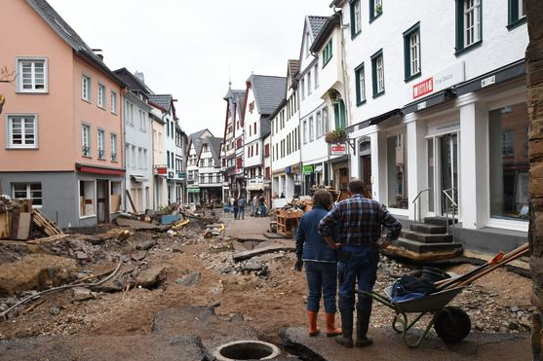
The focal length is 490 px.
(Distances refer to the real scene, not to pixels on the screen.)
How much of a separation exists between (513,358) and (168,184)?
45412 millimetres

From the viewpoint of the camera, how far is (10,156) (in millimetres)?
21819

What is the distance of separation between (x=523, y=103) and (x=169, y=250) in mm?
13557

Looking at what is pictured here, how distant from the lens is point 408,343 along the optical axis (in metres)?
5.39

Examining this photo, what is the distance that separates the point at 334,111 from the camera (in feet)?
75.3

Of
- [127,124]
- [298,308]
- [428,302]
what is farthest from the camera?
[127,124]

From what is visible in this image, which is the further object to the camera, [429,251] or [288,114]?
[288,114]

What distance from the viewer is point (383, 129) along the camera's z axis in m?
16.4

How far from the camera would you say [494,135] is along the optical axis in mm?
10805

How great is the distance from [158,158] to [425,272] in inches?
1516

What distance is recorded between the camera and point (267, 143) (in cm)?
4978

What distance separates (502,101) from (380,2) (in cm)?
760

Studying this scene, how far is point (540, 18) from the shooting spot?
11.4ft

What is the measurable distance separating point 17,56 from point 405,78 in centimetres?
1740

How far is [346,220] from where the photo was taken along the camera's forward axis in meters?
5.41

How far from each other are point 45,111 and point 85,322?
16780mm

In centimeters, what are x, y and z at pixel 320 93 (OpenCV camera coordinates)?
(242, -431, 2417)

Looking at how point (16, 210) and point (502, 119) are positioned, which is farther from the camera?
point (16, 210)

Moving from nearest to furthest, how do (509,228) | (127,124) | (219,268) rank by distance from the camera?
(509,228) → (219,268) → (127,124)

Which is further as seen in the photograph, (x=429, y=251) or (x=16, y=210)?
(x=16, y=210)

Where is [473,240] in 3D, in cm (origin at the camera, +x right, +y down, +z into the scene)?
(438, 131, 1050)

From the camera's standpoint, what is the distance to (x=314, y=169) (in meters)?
28.4

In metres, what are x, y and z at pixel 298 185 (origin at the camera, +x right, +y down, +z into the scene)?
(1.91, 0.34, 33.87)
